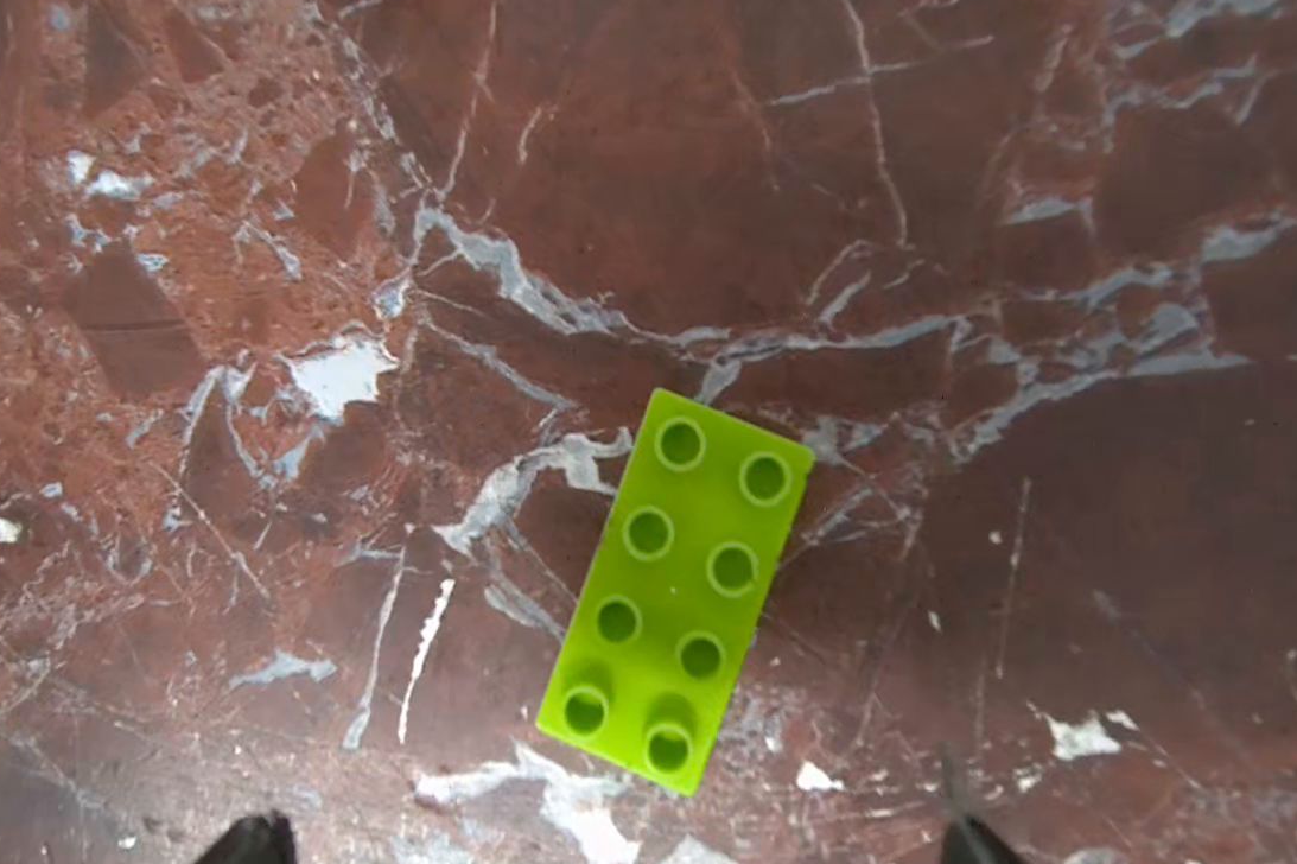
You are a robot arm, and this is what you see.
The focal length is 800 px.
is the long lime-green studded plastic brick seen at 711,490 over 0.74 inches wide
yes
what depth is the long lime-green studded plastic brick seen at 711,490 at
Report lengths in inches.
5.8
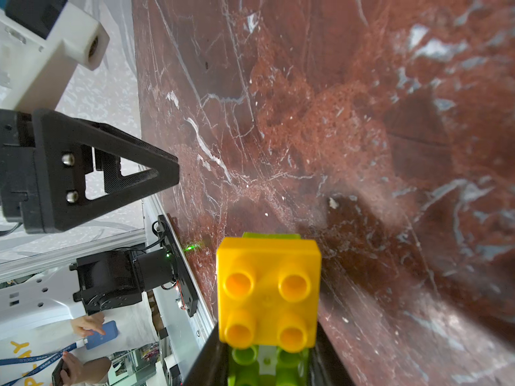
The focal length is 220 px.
is the yellow toy block seen at 267,269 over 0.6 inches wide
yes
what depth is the yellow toy block seen at 267,269 at
Report lengths in inches.
2.9
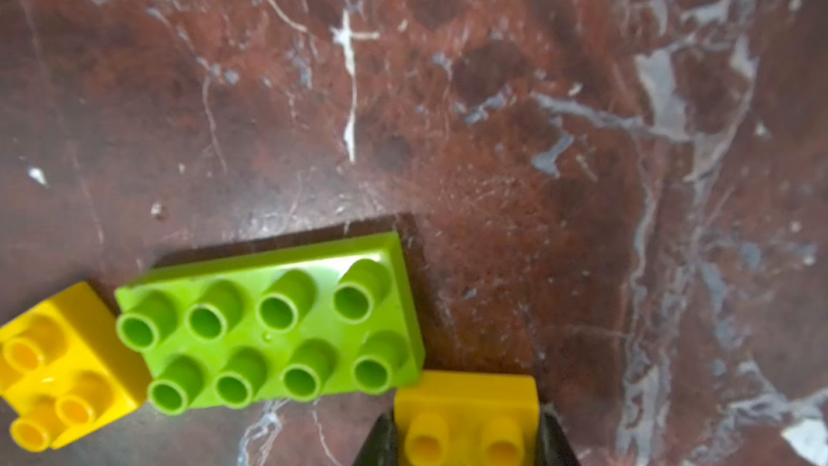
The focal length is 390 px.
what depth is the green brick seen at 290,323 at
Report lengths in inches.
3.2
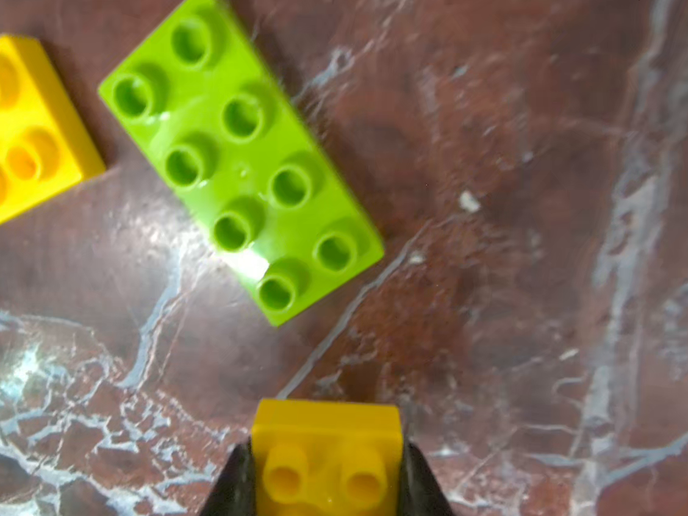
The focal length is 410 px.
what depth is the green brick seen at 196,97 at
Report lengths in inches.
3.4
